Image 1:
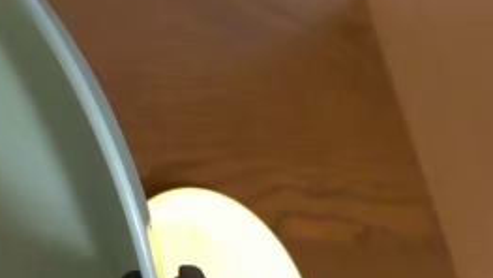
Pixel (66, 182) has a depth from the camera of 0.107 m.
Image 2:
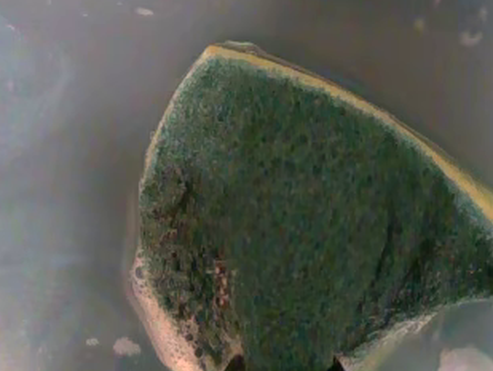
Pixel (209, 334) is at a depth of 0.095 m.
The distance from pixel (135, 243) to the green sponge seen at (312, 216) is 0.037 m.
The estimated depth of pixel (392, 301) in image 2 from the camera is 0.089 m.
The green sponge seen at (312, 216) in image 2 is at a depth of 0.089 m.
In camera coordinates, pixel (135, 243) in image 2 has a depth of 0.104 m.
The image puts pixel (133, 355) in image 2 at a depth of 0.105 m.
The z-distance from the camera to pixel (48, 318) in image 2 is 0.104 m.
